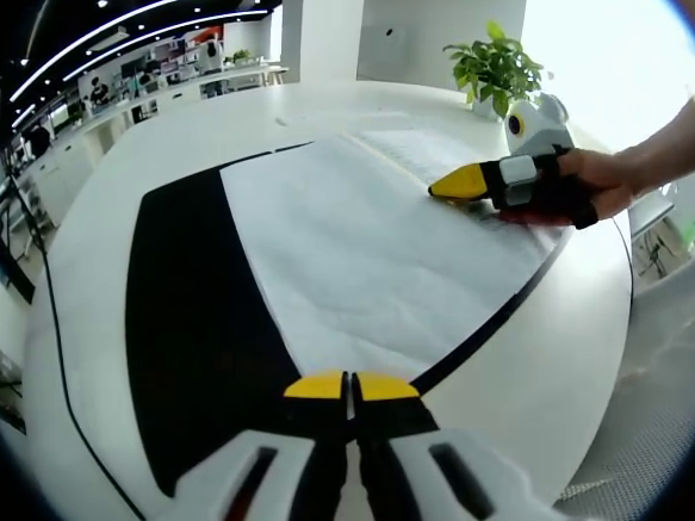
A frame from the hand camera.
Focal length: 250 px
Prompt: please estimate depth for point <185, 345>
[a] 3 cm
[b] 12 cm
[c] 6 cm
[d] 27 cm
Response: [b]

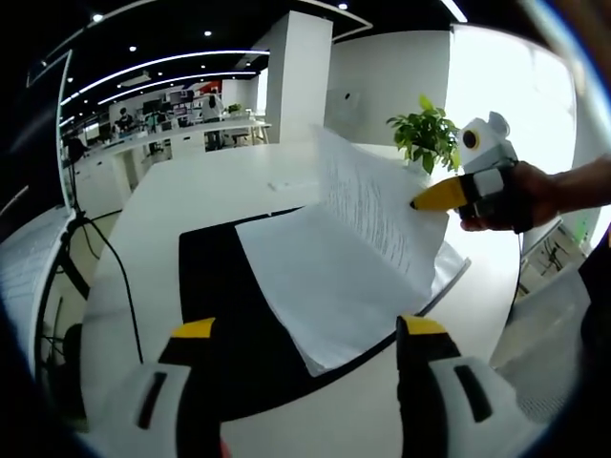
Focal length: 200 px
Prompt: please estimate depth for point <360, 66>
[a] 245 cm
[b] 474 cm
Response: [a]

